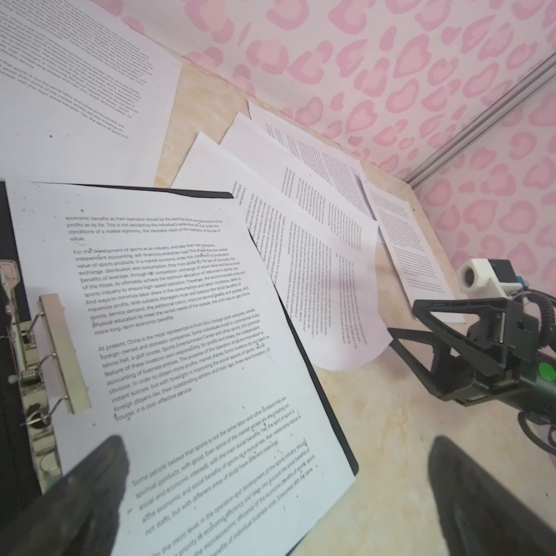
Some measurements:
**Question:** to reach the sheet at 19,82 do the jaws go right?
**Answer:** No

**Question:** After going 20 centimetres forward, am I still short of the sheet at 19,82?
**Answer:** Yes

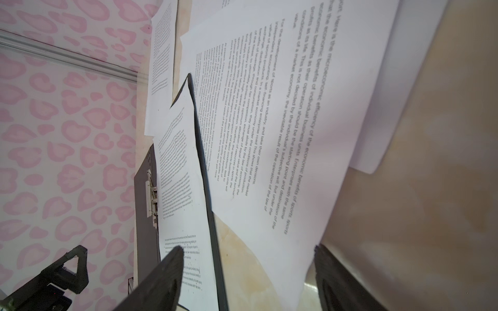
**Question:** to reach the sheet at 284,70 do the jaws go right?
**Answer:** Yes

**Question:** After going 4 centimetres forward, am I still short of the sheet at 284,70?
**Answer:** Yes

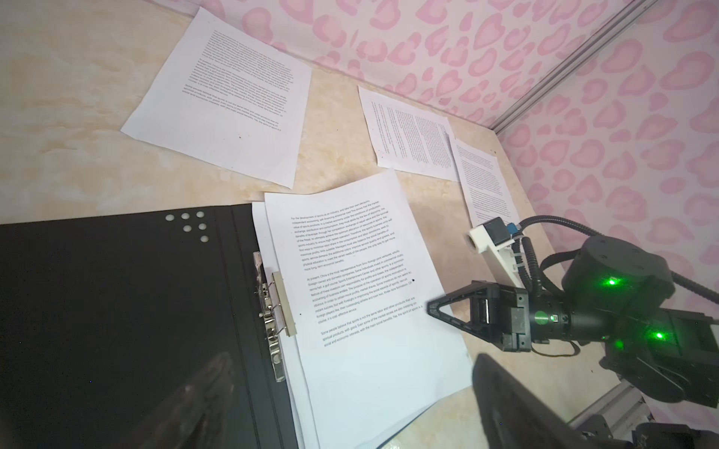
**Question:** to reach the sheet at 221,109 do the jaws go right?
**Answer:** No

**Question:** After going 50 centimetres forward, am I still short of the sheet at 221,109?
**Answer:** No

